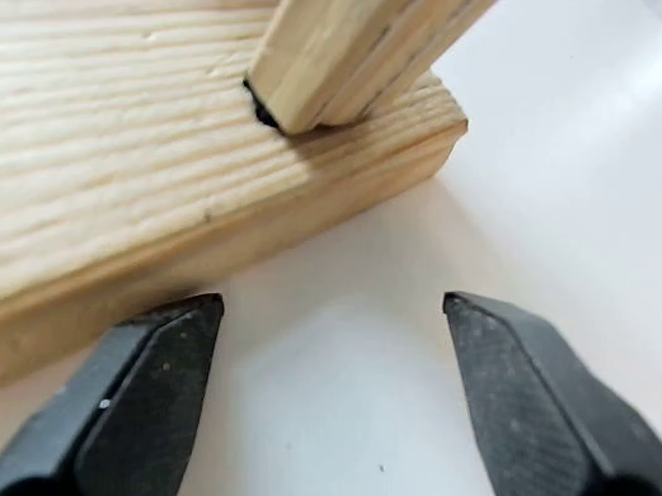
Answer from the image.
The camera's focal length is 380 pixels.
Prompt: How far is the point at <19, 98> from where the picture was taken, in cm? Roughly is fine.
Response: Close to 8 cm.

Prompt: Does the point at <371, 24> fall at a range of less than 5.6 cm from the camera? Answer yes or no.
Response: No.

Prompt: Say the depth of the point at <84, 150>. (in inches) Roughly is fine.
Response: 3 in from the camera.

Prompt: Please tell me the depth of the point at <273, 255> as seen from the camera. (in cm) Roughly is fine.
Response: 11 cm from the camera.

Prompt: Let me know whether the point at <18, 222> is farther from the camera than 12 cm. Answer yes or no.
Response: No.

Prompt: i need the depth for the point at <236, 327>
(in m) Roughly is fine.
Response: I'd estimate 0.10 m.

